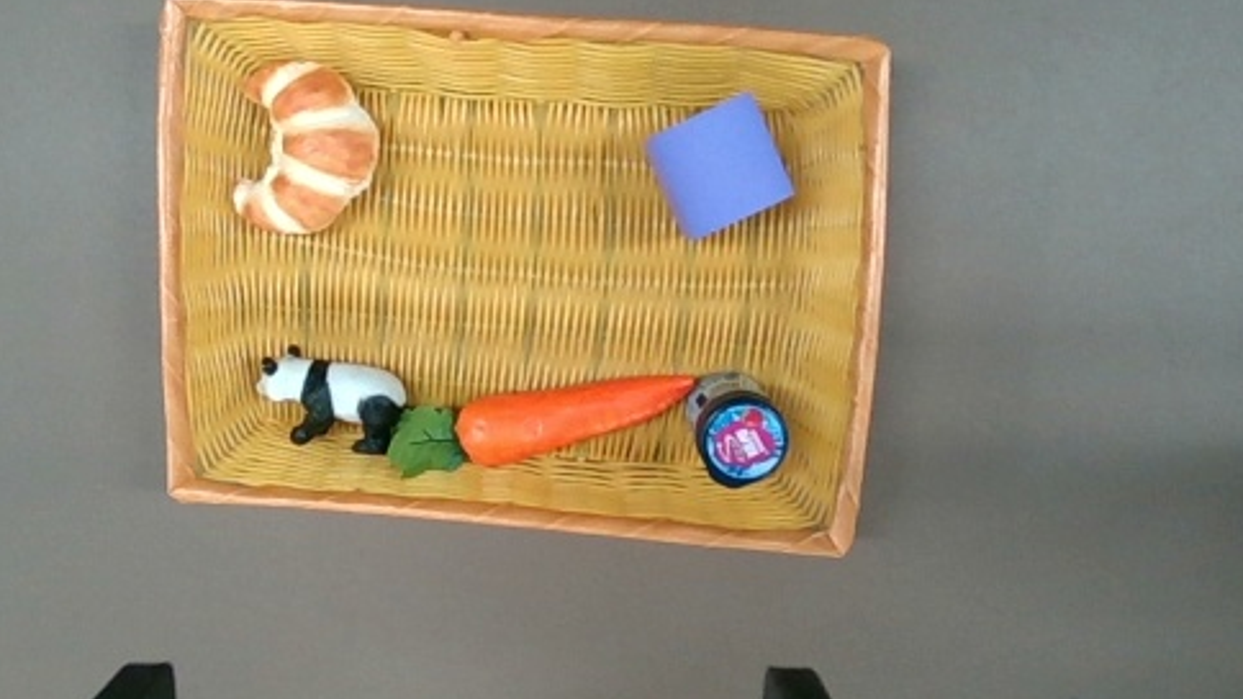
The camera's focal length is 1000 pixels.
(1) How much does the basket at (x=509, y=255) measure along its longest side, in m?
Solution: close to 0.399 metres
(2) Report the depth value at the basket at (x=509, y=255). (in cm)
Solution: It's 61.0 centimetres away.
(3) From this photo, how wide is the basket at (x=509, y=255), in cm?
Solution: 28.0 centimetres
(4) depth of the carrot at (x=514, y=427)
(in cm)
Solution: Looks like 59.1 centimetres.
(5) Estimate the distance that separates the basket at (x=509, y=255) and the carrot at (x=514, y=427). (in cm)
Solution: Around 10.5 centimetres.
